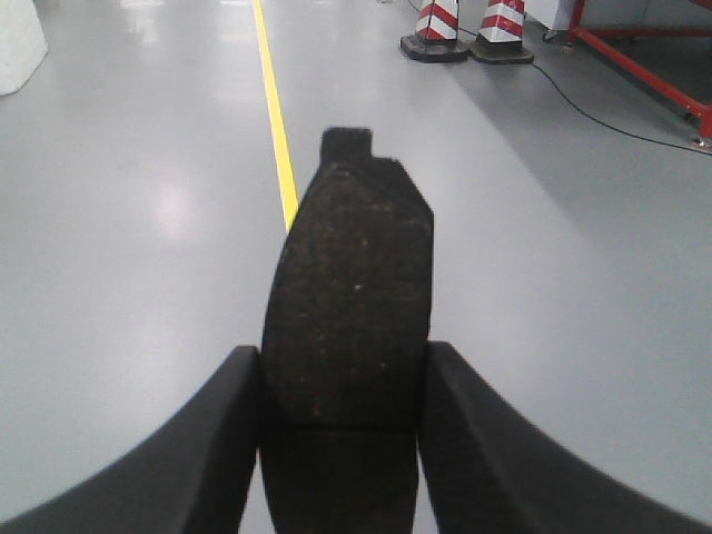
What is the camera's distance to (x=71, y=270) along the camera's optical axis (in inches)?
63.80

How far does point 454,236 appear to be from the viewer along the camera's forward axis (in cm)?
183.7

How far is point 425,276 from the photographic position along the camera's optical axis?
12.4 cm

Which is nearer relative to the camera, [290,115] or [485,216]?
[485,216]

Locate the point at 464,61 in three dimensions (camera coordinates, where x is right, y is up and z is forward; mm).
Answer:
(708, 1051, 3190)

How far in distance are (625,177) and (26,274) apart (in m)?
2.16

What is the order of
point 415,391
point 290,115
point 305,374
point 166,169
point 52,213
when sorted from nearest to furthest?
point 305,374
point 415,391
point 52,213
point 166,169
point 290,115

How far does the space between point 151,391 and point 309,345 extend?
129.6 centimetres

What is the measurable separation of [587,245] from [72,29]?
3.15m

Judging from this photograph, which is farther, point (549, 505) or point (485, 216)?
point (485, 216)

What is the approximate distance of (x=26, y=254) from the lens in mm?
1674

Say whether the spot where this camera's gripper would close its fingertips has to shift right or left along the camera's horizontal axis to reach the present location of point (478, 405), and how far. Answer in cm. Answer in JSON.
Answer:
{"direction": "right", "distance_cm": 2.2}

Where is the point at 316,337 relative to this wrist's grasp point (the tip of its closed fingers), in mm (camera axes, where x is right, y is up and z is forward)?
(-6, 9, 4)

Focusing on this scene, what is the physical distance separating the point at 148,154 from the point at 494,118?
61.45 inches

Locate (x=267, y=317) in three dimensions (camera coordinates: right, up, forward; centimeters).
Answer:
(-1.7, -1.7, 12.6)

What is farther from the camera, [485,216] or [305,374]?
[485,216]

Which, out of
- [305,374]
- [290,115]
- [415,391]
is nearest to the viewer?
[305,374]

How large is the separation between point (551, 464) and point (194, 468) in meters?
0.05

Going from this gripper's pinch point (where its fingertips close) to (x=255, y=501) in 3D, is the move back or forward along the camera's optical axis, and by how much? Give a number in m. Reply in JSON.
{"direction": "forward", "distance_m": 0.973}

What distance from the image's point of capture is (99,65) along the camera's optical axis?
2.91 metres

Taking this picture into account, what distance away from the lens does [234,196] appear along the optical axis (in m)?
1.97

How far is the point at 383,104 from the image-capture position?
2.67 meters

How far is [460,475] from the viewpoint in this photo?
0.09 m

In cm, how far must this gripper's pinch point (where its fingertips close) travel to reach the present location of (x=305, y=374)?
1.0

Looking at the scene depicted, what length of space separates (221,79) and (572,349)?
2.16 m

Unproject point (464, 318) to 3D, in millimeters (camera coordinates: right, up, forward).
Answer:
(340, -210, 1526)

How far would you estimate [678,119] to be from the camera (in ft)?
8.77
